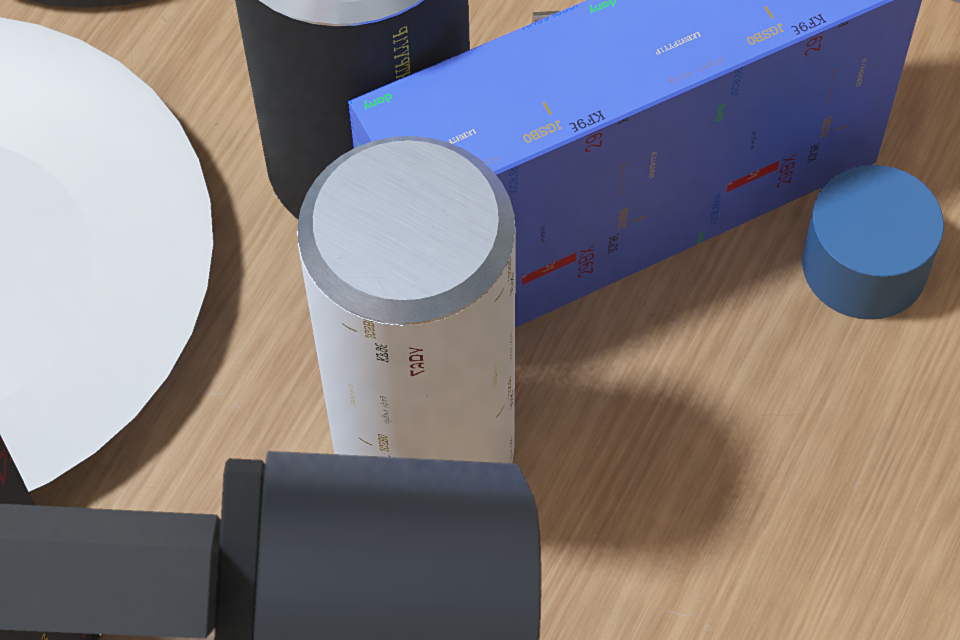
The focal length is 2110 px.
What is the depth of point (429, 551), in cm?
29.4
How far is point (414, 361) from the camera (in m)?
0.52
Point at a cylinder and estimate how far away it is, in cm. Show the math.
Pixel: (872, 241)
Opposite edges: (854, 317), (891, 167)
Span in pixels = √((891 − 854)² + (317 − 167)²) = 154 px
True span ≈ 4.7 cm
Distance = focal length × true span ÷ span in pixels = 2110 × 4.7 ÷ 154 = 64.4 cm
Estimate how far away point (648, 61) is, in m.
0.58
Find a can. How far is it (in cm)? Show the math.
Pixel: (413, 301)
Opposite edges: (307, 298), (514, 299)
Span in pixels = √((514 − 307)² + (299 − 298)²) = 207 px
True span ≈ 5.2 cm
Distance = focal length × true span ÷ span in pixels = 2110 × 5.2 ÷ 207 = 53.0 cm
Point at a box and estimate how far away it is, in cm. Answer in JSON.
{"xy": [654, 123], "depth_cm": 58.3}
